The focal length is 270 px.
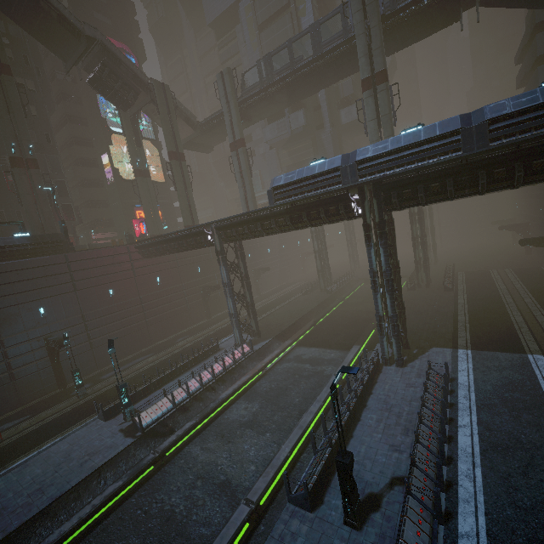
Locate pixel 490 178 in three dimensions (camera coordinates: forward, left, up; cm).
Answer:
(1314, -1057, 454)

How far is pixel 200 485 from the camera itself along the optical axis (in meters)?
13.1

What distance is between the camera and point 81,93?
40188 mm

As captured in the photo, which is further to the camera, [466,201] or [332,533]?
[466,201]

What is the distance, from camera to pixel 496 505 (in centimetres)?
896

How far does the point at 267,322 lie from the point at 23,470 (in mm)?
22467

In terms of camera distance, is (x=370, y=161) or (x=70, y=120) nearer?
(x=370, y=161)

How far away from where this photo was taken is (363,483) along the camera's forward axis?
10555mm

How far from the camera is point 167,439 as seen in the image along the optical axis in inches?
621

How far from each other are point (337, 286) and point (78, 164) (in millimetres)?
42624

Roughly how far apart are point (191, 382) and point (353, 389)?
1144cm

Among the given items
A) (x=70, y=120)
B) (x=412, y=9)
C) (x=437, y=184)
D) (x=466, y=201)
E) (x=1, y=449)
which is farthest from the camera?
(x=466, y=201)

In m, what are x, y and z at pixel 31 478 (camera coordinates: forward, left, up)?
(14.18, 12.52, -10.75)

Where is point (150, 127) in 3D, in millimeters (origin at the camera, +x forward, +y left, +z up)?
(45344, 20334, 24018)

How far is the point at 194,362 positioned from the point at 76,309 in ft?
42.7

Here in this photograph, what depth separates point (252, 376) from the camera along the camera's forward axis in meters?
21.3

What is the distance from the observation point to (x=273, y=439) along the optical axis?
15234 millimetres

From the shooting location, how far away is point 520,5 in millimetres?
22594

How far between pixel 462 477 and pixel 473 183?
1317 cm

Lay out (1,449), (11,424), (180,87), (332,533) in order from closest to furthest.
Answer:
(332,533), (1,449), (11,424), (180,87)

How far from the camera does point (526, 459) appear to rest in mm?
10289

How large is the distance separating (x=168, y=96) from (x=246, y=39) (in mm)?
22820
